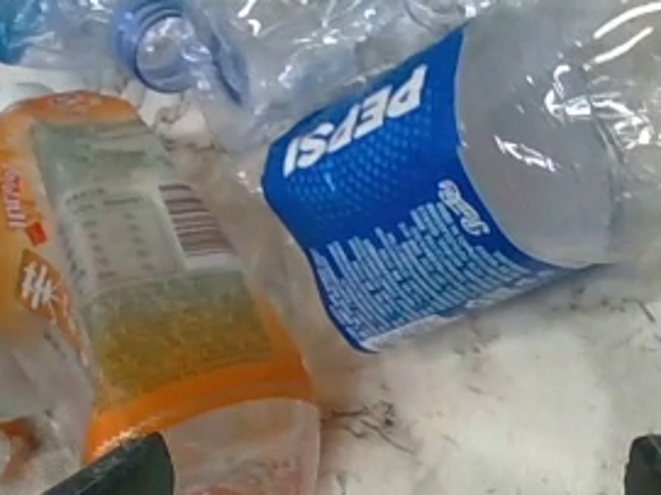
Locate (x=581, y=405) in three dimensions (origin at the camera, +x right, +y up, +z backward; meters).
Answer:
(0.064, -0.040, -0.238)

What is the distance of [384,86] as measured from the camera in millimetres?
231

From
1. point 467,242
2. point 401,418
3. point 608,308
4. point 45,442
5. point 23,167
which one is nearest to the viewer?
point 467,242

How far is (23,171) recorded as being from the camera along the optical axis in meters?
0.308

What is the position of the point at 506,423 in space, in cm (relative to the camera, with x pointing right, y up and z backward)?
(4.8, -4.8, -25.5)

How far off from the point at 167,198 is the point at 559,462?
132 millimetres

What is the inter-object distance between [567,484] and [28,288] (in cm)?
19.2

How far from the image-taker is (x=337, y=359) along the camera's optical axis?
30.3 centimetres

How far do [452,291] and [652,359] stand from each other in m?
0.051

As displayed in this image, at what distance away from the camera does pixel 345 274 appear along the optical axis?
0.815 feet

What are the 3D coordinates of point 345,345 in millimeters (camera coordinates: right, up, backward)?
(5, -31, -301)

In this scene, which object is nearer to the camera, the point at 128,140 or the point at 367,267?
the point at 367,267

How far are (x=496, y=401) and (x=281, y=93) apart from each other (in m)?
0.111

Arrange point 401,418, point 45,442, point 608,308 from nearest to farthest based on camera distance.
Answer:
point 608,308 < point 401,418 < point 45,442

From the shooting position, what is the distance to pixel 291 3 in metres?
0.292

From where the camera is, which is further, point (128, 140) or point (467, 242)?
point (128, 140)

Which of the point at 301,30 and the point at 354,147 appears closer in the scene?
the point at 354,147

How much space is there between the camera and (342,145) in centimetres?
23.7

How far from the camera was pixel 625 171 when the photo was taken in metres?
0.189

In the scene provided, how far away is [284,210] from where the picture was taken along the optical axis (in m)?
0.258

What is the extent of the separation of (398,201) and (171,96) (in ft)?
0.587

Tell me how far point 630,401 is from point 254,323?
0.102 metres

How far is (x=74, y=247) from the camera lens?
0.270 m
